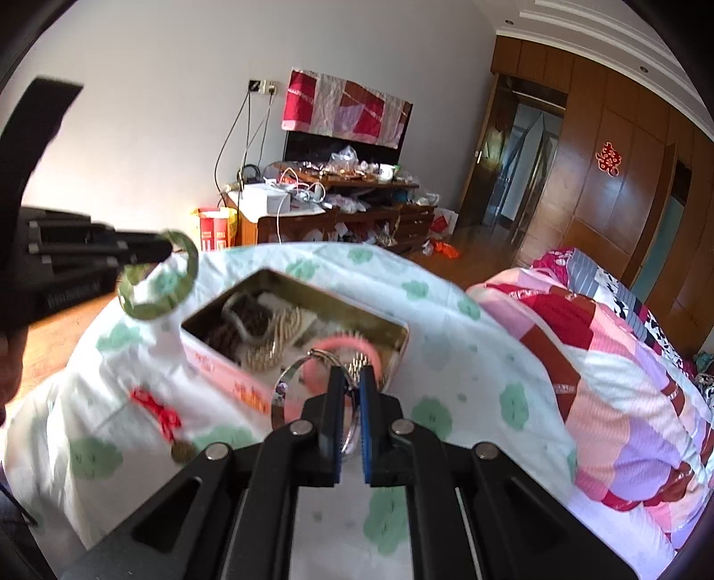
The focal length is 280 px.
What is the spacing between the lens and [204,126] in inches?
40.96

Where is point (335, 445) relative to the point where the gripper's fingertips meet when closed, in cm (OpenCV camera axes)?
(-0.5, 0.5, -5.6)

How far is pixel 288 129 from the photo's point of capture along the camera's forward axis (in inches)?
46.33

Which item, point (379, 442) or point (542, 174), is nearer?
point (379, 442)

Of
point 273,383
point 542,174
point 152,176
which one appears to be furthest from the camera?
point 542,174

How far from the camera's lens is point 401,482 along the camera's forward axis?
65 millimetres

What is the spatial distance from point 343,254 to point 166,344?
0.328 m

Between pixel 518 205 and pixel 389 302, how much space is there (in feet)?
16.151

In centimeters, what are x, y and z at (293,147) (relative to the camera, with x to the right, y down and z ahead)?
(-30.5, -86.5, 131.9)

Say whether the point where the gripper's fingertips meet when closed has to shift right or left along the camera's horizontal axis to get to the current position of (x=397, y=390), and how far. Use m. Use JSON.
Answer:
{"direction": "right", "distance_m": 0.052}

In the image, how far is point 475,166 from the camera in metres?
2.613

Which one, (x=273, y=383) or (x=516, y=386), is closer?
(x=273, y=383)

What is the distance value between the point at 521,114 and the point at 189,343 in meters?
4.552

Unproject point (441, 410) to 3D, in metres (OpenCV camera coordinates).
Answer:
(0.098, 0.113, 0.264)

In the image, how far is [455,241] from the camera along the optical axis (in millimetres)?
2690

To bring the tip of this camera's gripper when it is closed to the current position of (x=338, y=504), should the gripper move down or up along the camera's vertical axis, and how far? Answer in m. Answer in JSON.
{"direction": "down", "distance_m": 0.120}

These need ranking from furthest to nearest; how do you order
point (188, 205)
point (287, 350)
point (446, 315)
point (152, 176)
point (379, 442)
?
point (188, 205)
point (152, 176)
point (446, 315)
point (287, 350)
point (379, 442)

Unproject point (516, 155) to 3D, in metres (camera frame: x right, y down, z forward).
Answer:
(2.662, -2.367, 3.270)

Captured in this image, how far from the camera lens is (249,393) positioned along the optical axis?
0.215 meters

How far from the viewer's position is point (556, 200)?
6.822 feet

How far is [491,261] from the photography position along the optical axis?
2583 millimetres

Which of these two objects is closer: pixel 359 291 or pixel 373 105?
pixel 359 291

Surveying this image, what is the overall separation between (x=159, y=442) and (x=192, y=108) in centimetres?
147.1

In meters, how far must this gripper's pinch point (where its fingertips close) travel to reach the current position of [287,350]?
0.179

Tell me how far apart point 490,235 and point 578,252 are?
239.9 centimetres

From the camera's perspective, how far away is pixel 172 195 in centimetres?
115.8

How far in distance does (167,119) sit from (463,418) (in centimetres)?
157.7
